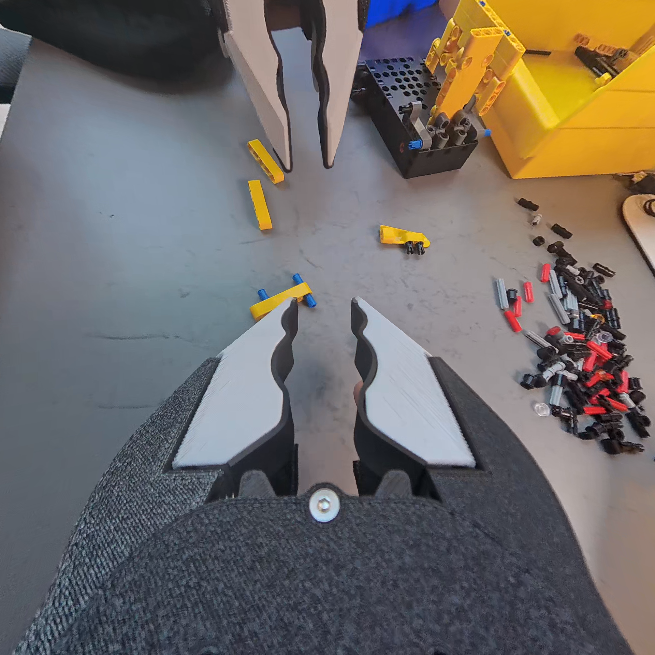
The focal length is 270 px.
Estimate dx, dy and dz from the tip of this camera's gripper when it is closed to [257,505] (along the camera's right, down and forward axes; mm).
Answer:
(-13, 48, -101)

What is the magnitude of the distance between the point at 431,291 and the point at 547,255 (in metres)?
0.11

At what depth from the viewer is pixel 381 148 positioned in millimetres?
232

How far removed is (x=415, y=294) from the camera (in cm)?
19.2

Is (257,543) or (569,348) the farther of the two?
(569,348)

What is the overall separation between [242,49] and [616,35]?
47.4 centimetres

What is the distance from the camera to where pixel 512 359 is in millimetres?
187

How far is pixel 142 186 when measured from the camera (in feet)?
0.60

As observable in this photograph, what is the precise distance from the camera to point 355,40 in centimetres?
14.7

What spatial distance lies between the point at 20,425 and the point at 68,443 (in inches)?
0.96

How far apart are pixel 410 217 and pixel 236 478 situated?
0.689 feet

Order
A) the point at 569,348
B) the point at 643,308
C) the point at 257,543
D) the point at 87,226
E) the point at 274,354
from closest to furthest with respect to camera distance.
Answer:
the point at 257,543, the point at 274,354, the point at 87,226, the point at 569,348, the point at 643,308

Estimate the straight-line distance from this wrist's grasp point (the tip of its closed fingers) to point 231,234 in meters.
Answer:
0.09

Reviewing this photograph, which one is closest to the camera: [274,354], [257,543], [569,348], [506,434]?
[257,543]

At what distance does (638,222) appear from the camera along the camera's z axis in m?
0.25

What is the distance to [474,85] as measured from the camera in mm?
185

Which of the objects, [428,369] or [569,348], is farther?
[569,348]

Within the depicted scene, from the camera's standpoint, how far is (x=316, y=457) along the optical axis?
149 mm

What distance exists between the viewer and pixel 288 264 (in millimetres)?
184

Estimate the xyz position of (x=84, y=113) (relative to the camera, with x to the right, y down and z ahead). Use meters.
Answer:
(-0.173, -0.153, 0.196)

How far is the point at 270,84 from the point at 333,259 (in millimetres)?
100

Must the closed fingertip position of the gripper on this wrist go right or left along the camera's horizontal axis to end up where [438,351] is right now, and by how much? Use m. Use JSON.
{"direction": "right", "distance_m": 0.073}

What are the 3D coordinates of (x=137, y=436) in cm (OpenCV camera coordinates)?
(-4.7, 2.7, 6.8)

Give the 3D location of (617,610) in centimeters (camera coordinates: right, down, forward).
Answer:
(15.5, 15.2, 14.7)

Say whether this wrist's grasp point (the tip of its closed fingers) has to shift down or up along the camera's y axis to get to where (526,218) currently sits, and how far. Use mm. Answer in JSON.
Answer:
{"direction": "up", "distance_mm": 78}

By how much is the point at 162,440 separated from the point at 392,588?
57mm

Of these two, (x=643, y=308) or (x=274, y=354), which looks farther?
(x=643, y=308)
